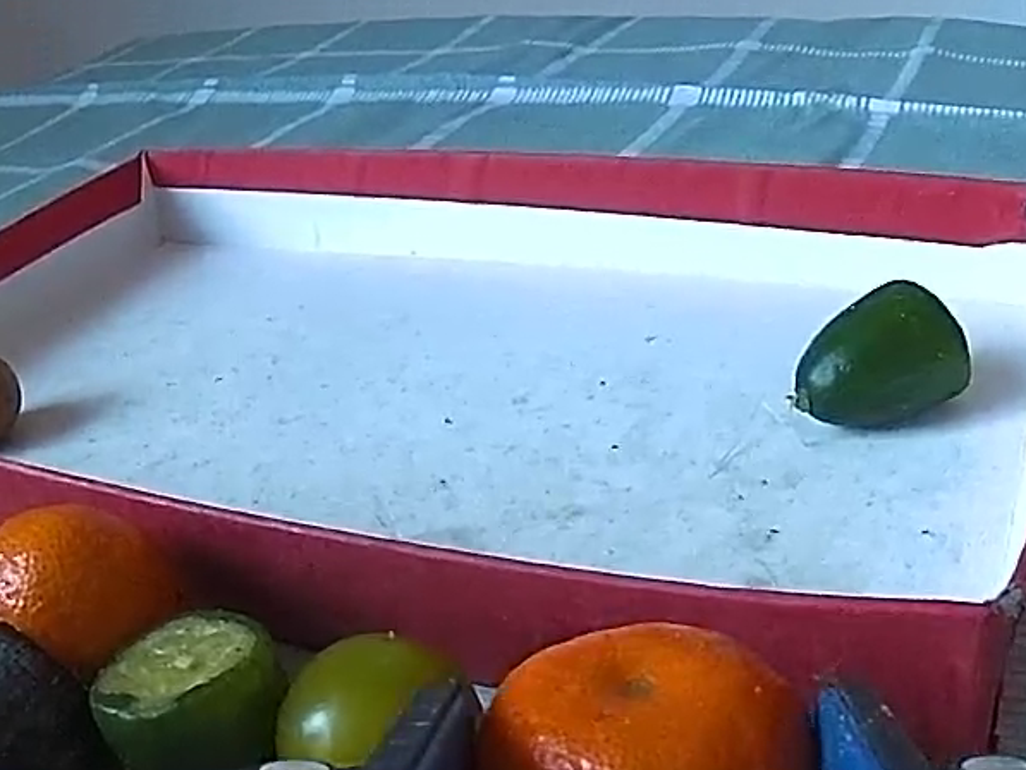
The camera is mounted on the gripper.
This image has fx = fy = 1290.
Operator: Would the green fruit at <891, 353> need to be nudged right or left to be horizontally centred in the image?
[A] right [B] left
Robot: [B] left
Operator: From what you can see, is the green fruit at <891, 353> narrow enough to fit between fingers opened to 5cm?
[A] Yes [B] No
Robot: [A] Yes
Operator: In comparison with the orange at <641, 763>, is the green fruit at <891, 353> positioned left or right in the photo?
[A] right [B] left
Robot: [A] right
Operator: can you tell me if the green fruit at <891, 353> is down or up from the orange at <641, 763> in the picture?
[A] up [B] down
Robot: [A] up
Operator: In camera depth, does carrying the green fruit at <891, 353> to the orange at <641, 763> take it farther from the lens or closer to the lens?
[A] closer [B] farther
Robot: [A] closer
